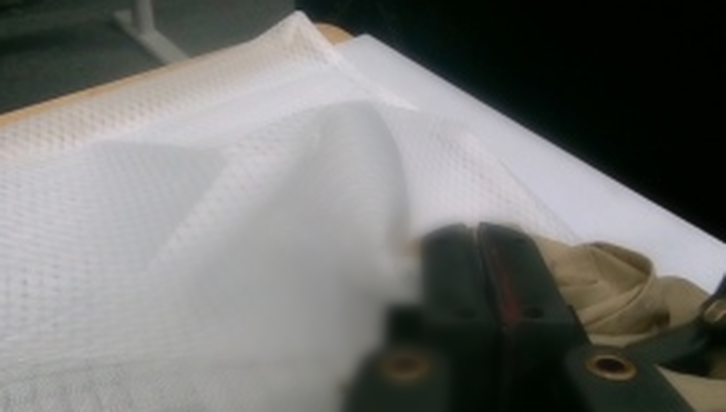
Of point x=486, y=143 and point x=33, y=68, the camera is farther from point x=33, y=68.
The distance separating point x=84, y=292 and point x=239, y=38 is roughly 1.644 m.
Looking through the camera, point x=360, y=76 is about 0.446 m away.
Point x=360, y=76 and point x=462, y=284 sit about 0.373 m from each other.
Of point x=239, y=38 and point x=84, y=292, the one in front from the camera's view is point x=84, y=292.
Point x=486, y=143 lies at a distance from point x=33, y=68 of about 1.478 m.
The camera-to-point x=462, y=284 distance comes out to 0.089 m.
